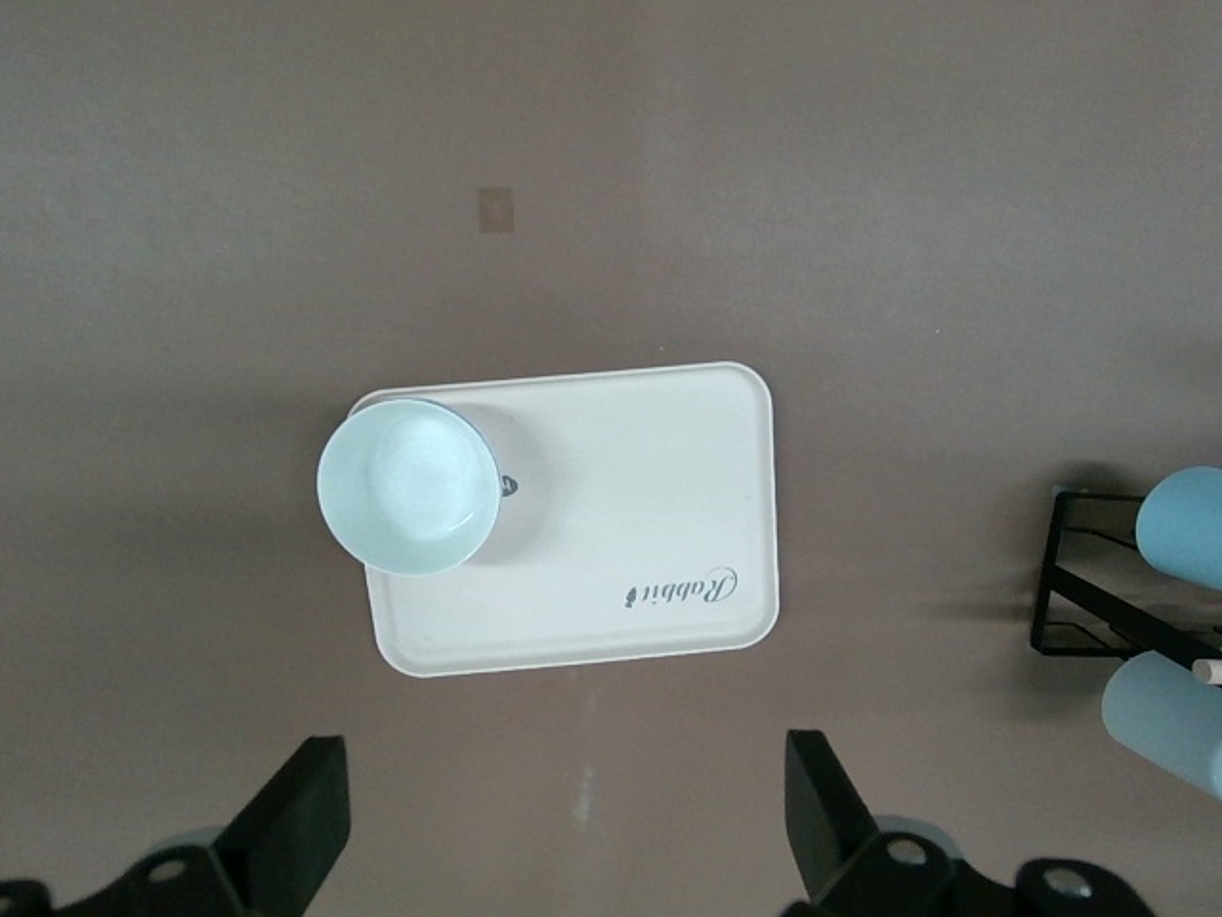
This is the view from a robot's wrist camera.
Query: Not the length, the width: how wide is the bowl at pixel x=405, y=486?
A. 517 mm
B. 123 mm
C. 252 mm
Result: B
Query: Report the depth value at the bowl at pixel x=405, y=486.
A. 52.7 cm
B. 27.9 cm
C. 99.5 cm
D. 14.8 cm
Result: A
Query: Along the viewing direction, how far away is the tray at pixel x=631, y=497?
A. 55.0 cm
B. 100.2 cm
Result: A
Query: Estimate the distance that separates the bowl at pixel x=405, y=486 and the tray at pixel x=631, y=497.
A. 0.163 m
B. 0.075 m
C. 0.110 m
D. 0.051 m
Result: A
